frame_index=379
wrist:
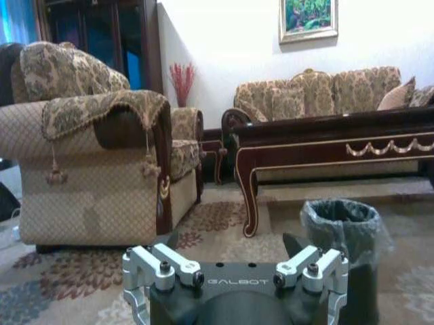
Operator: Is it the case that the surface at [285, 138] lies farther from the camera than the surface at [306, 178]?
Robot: no
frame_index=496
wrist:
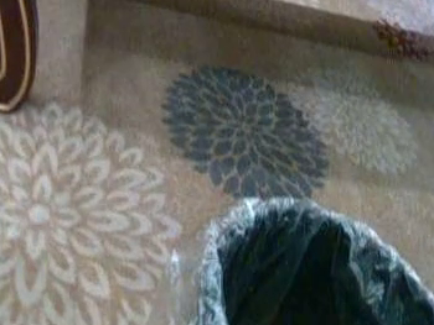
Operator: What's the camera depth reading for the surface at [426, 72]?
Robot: 1.39m
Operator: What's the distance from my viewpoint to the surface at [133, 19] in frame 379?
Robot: 3.03m
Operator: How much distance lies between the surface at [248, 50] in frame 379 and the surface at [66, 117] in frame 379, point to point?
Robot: 2.65m
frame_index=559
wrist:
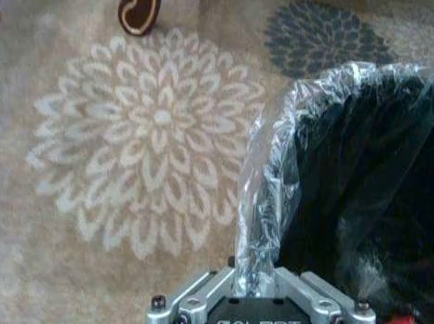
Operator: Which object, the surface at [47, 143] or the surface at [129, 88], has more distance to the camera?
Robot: the surface at [129, 88]
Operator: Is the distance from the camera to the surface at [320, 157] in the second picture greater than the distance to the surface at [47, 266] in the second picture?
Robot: yes
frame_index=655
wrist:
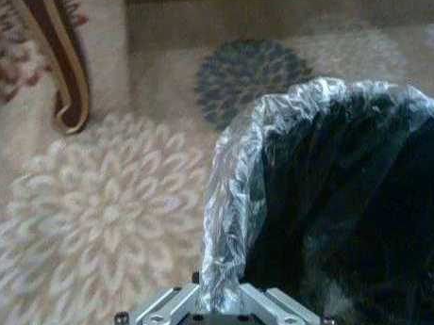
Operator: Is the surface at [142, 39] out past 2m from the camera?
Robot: no
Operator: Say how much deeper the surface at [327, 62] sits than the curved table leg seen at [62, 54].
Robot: 0.35m
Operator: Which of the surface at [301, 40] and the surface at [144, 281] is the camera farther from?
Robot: the surface at [301, 40]
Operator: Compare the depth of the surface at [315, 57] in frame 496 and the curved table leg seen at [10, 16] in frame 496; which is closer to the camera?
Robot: the curved table leg seen at [10, 16] in frame 496
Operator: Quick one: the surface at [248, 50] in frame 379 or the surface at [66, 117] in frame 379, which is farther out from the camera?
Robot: the surface at [248, 50] in frame 379
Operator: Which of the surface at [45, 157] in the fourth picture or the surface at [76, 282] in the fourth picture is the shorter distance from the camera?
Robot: the surface at [76, 282] in the fourth picture
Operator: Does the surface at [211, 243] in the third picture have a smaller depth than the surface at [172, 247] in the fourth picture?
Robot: yes
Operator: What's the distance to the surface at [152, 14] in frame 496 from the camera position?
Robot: 1.09m
